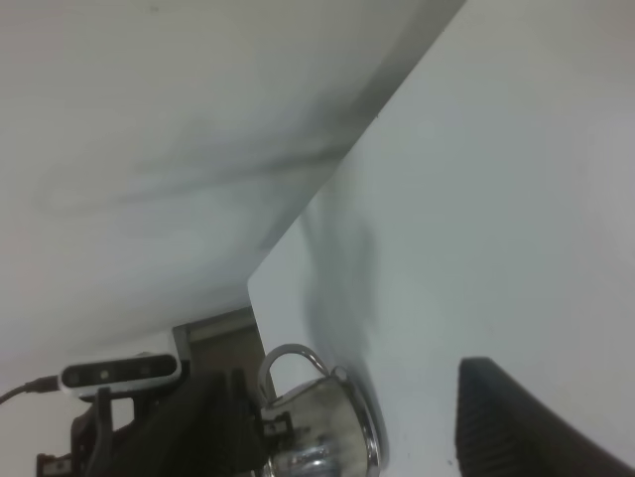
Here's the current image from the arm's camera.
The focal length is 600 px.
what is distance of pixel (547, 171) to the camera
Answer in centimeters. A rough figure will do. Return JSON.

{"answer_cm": 24}

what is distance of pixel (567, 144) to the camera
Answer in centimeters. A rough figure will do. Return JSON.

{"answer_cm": 22}

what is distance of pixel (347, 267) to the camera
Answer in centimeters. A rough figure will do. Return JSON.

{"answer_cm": 49}

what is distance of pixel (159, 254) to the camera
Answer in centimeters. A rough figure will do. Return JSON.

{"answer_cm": 63}

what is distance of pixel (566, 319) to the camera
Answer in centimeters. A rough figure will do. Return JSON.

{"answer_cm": 25}

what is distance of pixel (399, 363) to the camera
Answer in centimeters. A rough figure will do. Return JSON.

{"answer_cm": 42}

